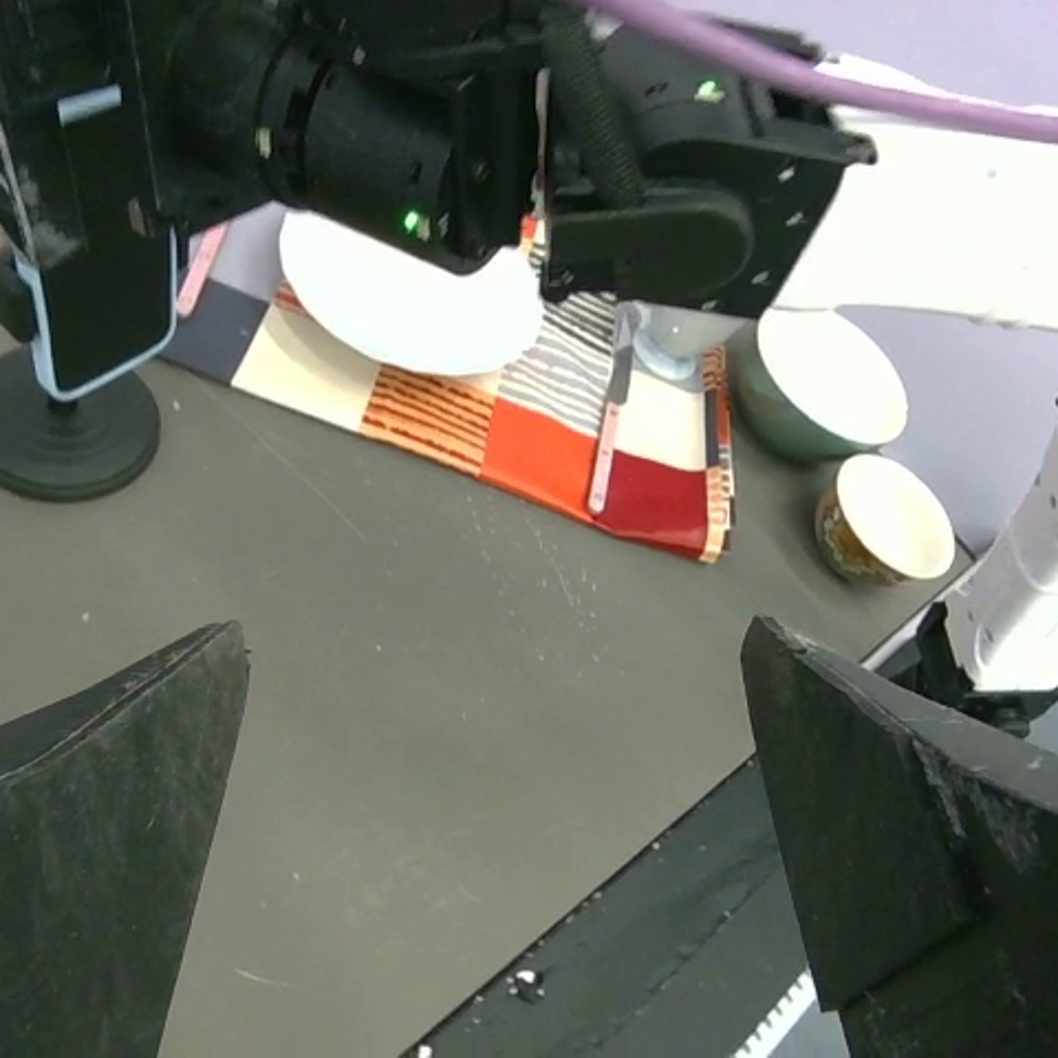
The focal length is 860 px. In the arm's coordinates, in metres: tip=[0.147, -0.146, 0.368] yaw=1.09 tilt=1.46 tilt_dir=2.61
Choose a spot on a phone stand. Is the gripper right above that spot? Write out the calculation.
Phone stand: at (45, 450)
Going straight down, the gripper lands at: (232, 932)
Offset right in the picture: about -0.152 m
Offset up in the picture: about 0.248 m
Picture right, in the arm's axes = (cos(yaw), sin(yaw)) = (cos(1.09), sin(1.09)) = (0.462, 0.887)
Picture up, in the arm's axes = (-sin(yaw), cos(yaw)) = (-0.887, 0.462)
Move = offset right * picture right + offset up * picture up = -0.152 * (0.462, 0.887) + 0.248 * (-0.887, 0.462) = (-0.290, -0.020) m
Target = tip + move = (0.147, -0.146) + (-0.290, -0.020) = (-0.143, -0.166) m
Distance to move = sqrt((-0.290)^2 + (-0.020)^2) = 0.291 m
Lined up (within 0.02 m)? 0.291 >= 0.02, so no
